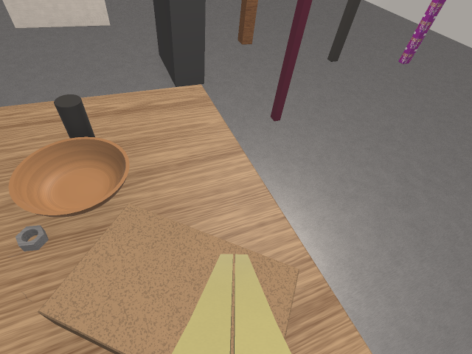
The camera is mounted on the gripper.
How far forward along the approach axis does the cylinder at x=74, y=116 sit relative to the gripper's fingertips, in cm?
Around 11.0 centimeters.
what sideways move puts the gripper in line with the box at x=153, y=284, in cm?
4.9 centimeters left.
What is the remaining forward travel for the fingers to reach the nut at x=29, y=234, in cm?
Around 6.1 centimeters.
